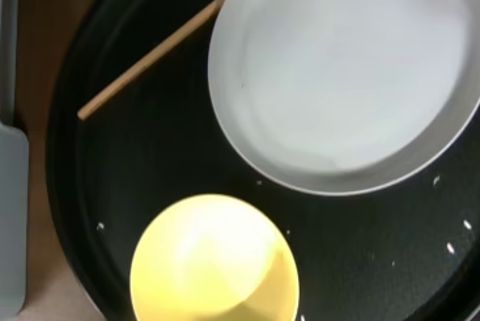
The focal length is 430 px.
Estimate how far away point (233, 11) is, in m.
0.306
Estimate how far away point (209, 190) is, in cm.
33.1
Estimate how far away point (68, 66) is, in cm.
35.8
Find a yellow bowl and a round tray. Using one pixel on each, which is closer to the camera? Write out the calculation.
Yellow bowl: at (213, 269), depth ≈ 31.6 cm
Round tray: at (396, 291), depth ≈ 28.5 cm
Comparison: 28.5 < 31.6
Answer: round tray
